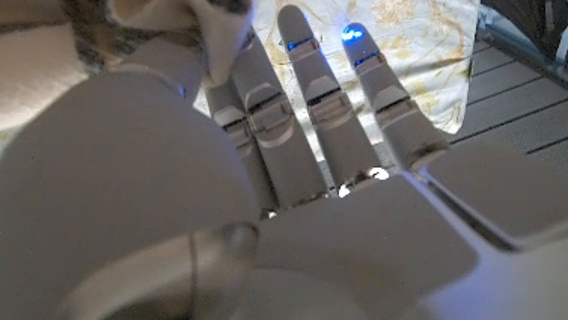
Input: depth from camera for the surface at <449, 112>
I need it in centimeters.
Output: 83.6
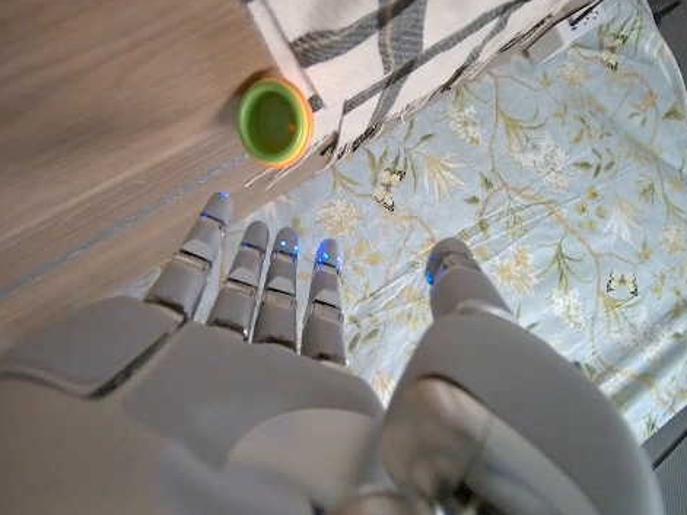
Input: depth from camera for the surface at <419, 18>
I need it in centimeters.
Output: 25.7
